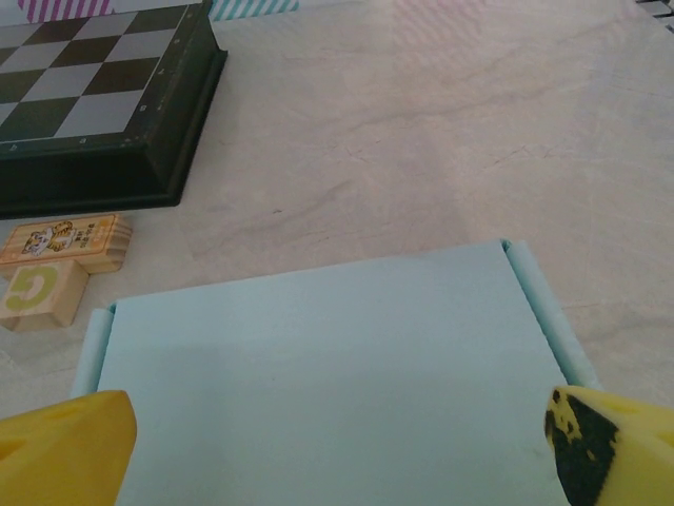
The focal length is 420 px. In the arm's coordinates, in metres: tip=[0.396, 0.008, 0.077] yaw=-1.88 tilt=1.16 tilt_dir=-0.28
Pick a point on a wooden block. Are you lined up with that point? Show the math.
Wooden block: at (43, 295)
Where the gripper would land if it went straight down: (346, 440)
Offset right in the picture ≈ -0.141 m
Offset up in the picture ≈ 0.076 m
Picture right, in the arm's axes = (cos(yaw), sin(yaw)) = (cos(-1.88), sin(-1.88)) = (-0.304, -0.953)
Picture up, in the arm's axes = (-sin(yaw), cos(yaw)) = (0.953, -0.304)
Move = offset right · picture right + offset up · picture up = -0.141 · (-0.304, -0.953) + 0.076 · (0.953, -0.304) = (0.115, 0.111) m
Goal = tip + move = (0.396, 0.008) + (0.115, 0.111) = (0.511, 0.119) m
Length of the move = √(0.115² + 0.111²) = 0.160 m
Lined up (within 0.02 m)? 0.160 ≥ 0.02, so no
